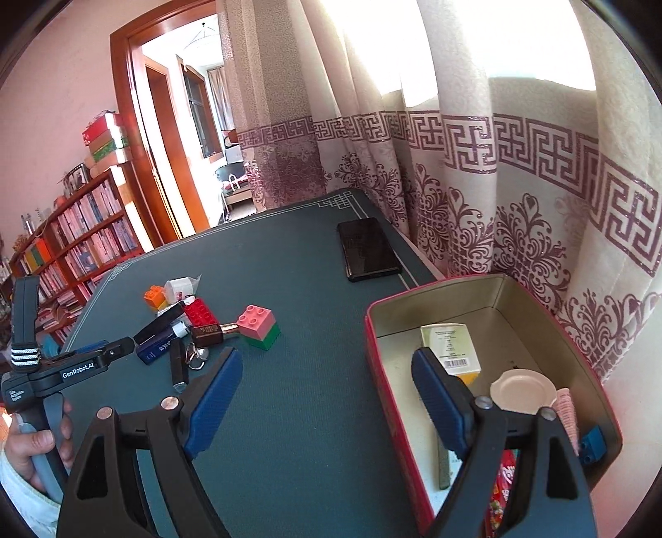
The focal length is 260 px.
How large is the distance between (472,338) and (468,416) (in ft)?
0.704

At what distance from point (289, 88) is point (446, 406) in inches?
25.74

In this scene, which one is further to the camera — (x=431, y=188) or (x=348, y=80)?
(x=348, y=80)

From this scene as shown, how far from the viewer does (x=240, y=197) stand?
3146mm

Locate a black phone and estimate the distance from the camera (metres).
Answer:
(368, 249), 0.392 metres

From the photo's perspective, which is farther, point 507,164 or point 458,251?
point 458,251

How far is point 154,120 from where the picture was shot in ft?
3.633

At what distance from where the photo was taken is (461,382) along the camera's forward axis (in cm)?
7.9

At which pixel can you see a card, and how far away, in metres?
(448,347), 0.188 metres

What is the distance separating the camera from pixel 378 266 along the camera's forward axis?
1.166 feet

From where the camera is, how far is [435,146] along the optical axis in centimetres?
24.5

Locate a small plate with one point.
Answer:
[523, 391]

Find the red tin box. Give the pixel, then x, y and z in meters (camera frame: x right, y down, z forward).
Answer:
(374, 343), at (0.038, 0.047, 0.193)

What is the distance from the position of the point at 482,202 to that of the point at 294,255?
31.2cm

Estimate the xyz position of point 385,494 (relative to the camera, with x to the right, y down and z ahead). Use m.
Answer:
(0.047, 0.167, 0.145)

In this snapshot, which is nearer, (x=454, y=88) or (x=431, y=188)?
(x=454, y=88)

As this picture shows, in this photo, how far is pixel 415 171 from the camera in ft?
0.970

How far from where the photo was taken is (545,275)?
6.93 inches

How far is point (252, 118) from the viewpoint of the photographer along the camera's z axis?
0.491m

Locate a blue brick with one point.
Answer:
[593, 443]

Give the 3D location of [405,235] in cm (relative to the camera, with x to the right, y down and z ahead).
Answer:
(14.0, -8.5, 43.1)

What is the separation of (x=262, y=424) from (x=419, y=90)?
39.5cm
